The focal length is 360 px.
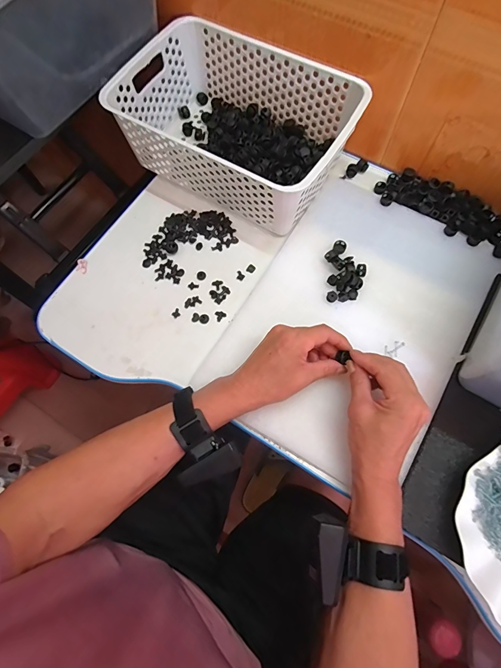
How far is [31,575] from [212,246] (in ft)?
1.365

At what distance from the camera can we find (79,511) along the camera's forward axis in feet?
1.103

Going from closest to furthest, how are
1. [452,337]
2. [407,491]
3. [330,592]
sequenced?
1. [330,592]
2. [407,491]
3. [452,337]

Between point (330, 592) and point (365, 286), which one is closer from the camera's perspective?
point (330, 592)

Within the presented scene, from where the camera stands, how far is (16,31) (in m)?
0.365

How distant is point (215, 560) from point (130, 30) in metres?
0.742

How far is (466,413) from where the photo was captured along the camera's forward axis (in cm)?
41.8

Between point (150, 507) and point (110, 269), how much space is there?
343mm

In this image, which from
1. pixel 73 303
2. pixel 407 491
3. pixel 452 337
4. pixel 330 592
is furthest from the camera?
pixel 73 303

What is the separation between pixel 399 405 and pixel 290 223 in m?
0.285

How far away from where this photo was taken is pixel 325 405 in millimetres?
434

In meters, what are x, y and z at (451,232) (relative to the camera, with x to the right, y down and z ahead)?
(0.278, -0.141, 0.503)

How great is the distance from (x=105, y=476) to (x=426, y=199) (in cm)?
53.7

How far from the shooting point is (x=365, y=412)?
1.192 feet

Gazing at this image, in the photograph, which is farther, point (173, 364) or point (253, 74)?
point (253, 74)

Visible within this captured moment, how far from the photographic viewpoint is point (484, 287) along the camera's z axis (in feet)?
1.543

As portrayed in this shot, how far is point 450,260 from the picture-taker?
49.0 centimetres

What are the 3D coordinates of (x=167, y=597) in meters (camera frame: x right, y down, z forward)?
(-0.087, 0.276, 0.379)

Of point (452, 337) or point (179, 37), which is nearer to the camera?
point (452, 337)

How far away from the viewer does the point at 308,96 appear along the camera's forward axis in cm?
52.0

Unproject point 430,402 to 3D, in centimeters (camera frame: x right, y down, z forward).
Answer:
(21.2, 8.1, 42.7)

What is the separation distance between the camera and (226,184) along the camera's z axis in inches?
18.88

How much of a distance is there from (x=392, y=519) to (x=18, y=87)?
1.993ft
